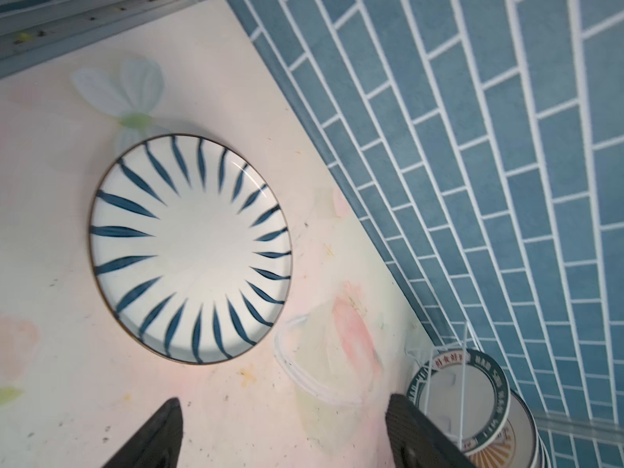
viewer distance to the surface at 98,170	0.197 m
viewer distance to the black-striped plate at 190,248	0.243 m
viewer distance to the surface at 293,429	0.293 m
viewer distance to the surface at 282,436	0.280 m
